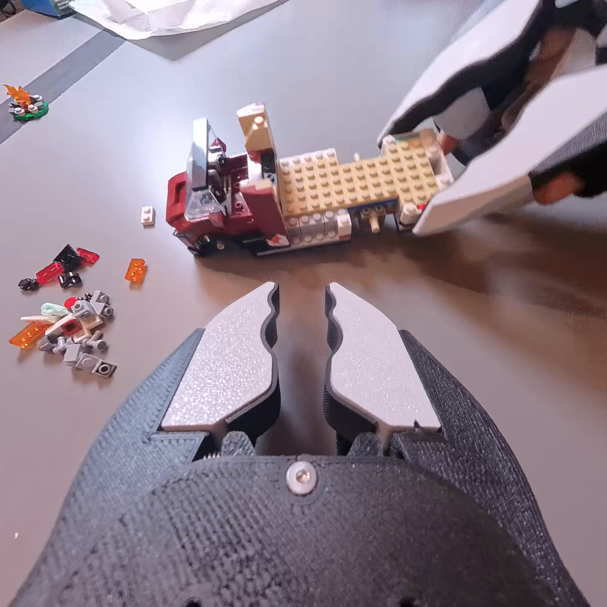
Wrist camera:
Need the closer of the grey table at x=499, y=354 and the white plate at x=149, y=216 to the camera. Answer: The grey table is in front.
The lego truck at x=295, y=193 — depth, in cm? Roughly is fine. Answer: About 17 centimeters from the camera.
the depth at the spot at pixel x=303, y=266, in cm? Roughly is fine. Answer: 18 centimeters, roughly.
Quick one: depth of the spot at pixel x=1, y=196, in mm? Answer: About 208 millimeters.
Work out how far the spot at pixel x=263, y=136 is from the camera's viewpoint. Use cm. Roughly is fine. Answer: Its depth is about 14 centimeters.
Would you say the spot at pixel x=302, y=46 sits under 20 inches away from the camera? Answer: Yes.
